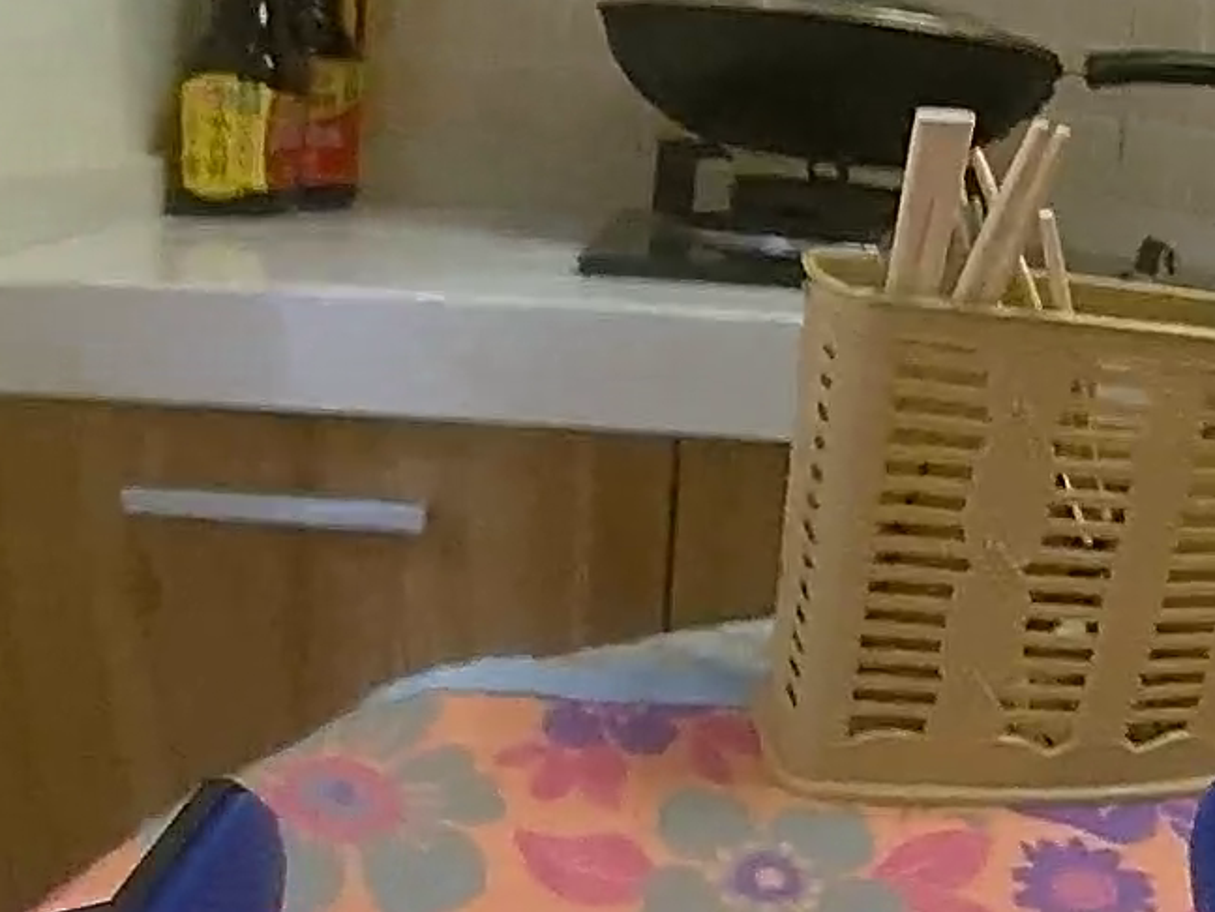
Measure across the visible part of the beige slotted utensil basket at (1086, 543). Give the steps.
Real size ≈ 16.2 cm
Edge pixels: (1057, 798), (1120, 282)
Size in pixels = √((1120 − 1057)² + (798 − 282)²) = 520 px
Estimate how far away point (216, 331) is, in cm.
44.0
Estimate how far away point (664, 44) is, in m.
0.666
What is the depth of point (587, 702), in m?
0.360
